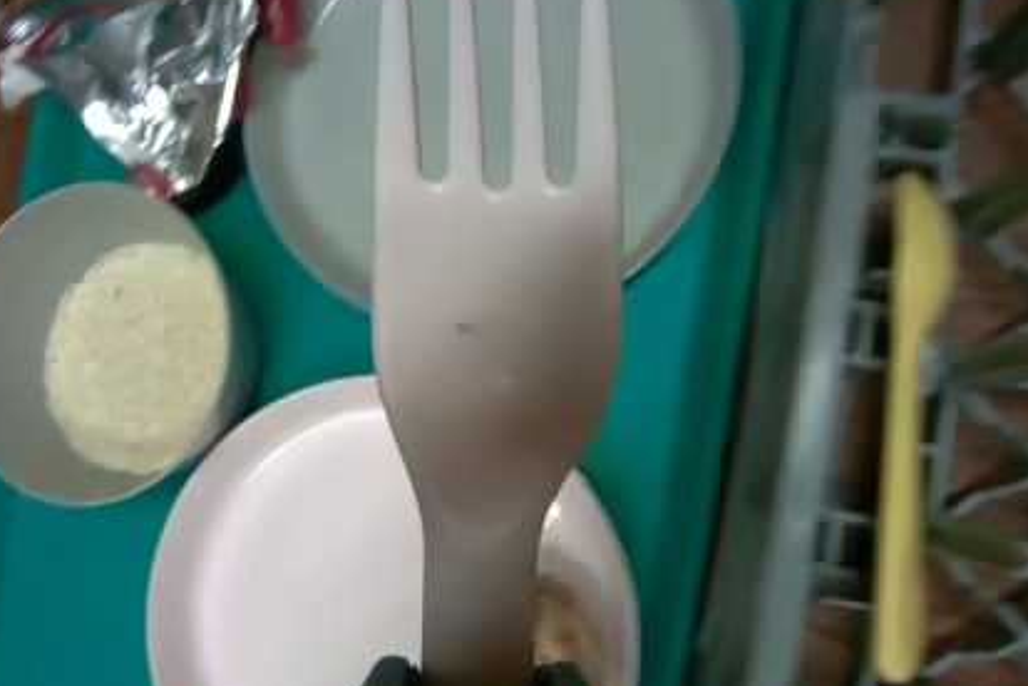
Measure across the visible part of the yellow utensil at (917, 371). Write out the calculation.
Physical size ≈ 15.4 cm
Opposite edges: (903, 683), (927, 181)
Size in the image = sqrt((927 - 903)^2 + (683 - 181)^2) = 503 px
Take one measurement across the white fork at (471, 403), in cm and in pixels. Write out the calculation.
Physical size ≈ 2.6 cm
Opposite edges: (386, 403), (607, 403)
Size in the image = 607 - 386 = 221 px
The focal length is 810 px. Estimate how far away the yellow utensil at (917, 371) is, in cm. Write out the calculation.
Depth = focal length * physical size / size in the image = 810 * 15.4 / 503 = 24.8 cm
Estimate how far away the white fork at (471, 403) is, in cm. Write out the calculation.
Depth = focal length * physical size / size in the image = 810 * 2.6 / 221 = 9.5 cm
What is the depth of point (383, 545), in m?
0.311
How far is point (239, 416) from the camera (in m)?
0.318
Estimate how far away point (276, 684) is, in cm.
31.8
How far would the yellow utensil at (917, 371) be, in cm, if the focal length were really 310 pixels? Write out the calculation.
Depth = focal length * physical size / size in the image = 310 * 15.4 / 503 = 9.5 cm
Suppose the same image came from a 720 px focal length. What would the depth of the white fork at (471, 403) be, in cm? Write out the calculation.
Depth = focal length * physical size / size in the image = 720 * 2.6 / 221 = 8.5 cm
